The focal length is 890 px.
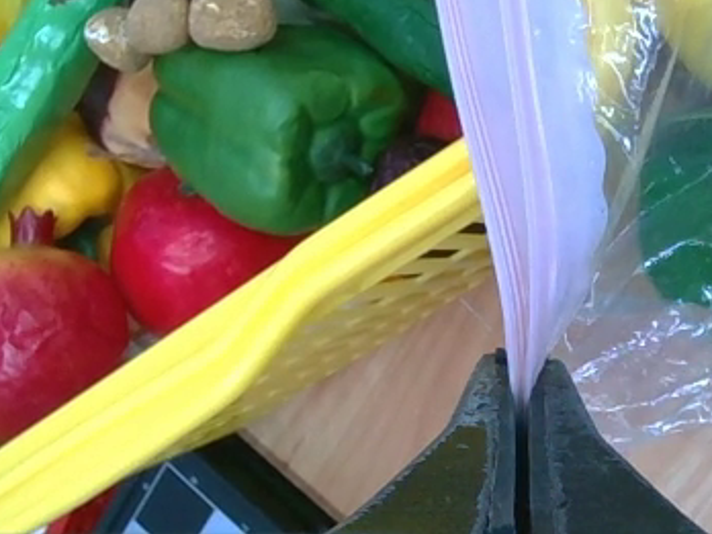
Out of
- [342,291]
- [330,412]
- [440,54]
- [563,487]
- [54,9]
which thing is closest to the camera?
[563,487]

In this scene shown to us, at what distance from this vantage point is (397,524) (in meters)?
0.08

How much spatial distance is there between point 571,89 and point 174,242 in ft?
0.77

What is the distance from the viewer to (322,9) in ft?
1.06

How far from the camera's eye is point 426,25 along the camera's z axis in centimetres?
29.3

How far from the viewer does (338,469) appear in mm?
456

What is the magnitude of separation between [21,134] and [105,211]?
0.05 metres

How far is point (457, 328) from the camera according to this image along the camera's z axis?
427 millimetres

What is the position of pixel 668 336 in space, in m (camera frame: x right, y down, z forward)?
(0.060, 0.014, 0.164)

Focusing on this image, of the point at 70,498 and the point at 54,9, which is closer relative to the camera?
the point at 70,498

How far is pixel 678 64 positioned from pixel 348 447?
313 mm

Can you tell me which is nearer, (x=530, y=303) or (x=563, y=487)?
(x=563, y=487)

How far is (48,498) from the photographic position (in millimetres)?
217

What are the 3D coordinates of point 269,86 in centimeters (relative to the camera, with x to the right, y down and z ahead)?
(-2.7, -5.9, 30.2)

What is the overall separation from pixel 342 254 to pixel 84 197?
0.23 metres

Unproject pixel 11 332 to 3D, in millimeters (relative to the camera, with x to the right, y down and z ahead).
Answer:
(-116, 23, 334)

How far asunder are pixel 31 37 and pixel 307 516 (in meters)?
0.25

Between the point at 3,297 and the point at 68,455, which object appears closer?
the point at 68,455

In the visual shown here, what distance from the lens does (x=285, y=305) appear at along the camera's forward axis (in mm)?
186

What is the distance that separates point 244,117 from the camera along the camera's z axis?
306 millimetres

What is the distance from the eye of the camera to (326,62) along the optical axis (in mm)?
308

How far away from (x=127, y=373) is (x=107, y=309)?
0.492ft

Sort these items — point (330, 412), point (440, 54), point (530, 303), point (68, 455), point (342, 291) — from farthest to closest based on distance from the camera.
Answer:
point (330, 412) > point (440, 54) > point (68, 455) > point (342, 291) > point (530, 303)
